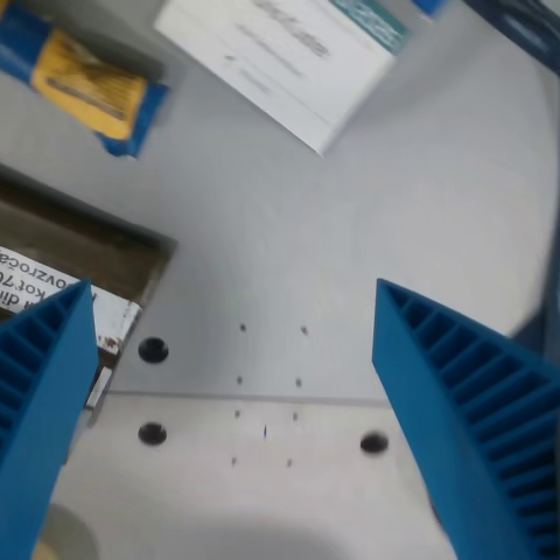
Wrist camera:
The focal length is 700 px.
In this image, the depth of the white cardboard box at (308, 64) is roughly 350 mm.
